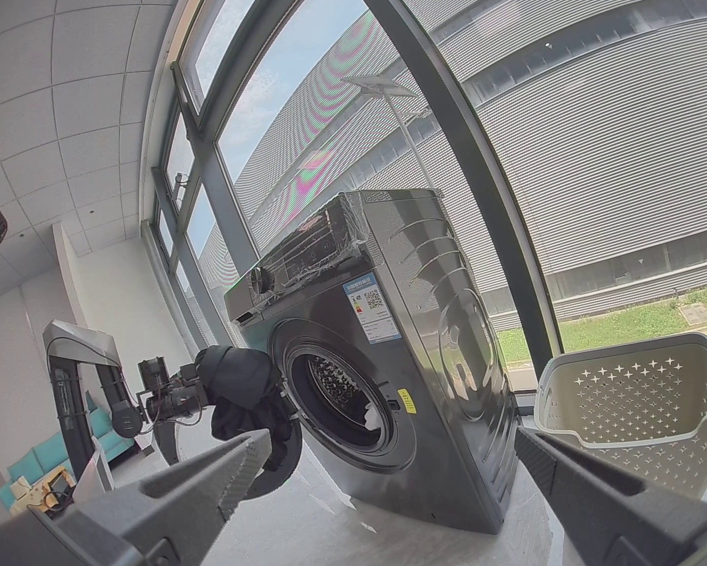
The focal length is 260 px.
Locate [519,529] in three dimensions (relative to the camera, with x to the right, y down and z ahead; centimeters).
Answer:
(38.5, 60.6, 40.2)

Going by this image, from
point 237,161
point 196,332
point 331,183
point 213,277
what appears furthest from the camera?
point 196,332

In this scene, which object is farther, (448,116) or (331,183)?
(331,183)

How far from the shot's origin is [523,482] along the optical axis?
523 mm

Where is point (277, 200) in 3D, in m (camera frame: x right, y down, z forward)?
(-0.429, -0.458, 1.441)

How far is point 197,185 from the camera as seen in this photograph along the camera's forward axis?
208.6cm

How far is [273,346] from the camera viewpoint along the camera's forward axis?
0.69 meters

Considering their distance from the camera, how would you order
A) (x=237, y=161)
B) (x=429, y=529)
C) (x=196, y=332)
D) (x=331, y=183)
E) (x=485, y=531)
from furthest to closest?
(x=196, y=332) > (x=237, y=161) > (x=331, y=183) > (x=429, y=529) > (x=485, y=531)

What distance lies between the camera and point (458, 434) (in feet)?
1.34

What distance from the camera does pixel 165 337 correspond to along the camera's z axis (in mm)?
3710

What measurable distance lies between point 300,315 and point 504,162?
2.215ft

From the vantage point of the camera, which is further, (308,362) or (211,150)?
(211,150)

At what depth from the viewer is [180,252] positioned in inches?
108.55

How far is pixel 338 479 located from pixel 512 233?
951 mm

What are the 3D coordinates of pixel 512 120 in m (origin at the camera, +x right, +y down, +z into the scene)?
(0.420, -0.460, 0.584)

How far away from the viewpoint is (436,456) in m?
0.43

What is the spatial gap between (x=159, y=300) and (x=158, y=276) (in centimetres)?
38.8

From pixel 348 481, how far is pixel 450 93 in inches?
46.68

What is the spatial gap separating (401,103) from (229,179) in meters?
1.39

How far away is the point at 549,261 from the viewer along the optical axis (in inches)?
24.88

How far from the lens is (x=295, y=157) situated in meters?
1.24

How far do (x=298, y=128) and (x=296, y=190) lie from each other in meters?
0.30

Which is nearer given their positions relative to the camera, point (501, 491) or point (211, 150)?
point (501, 491)
